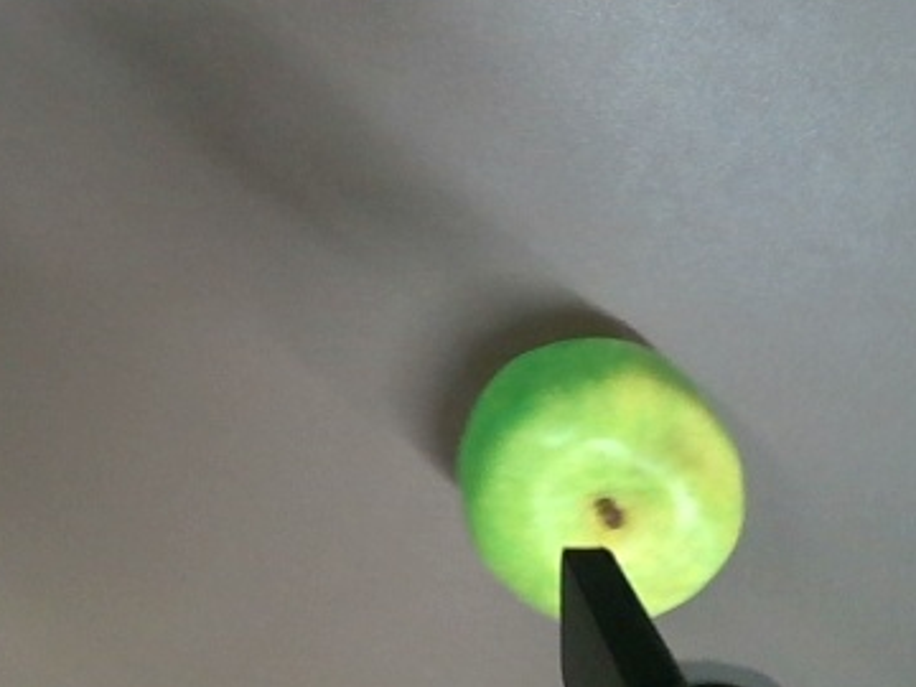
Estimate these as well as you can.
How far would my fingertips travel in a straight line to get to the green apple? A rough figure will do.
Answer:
12 centimetres
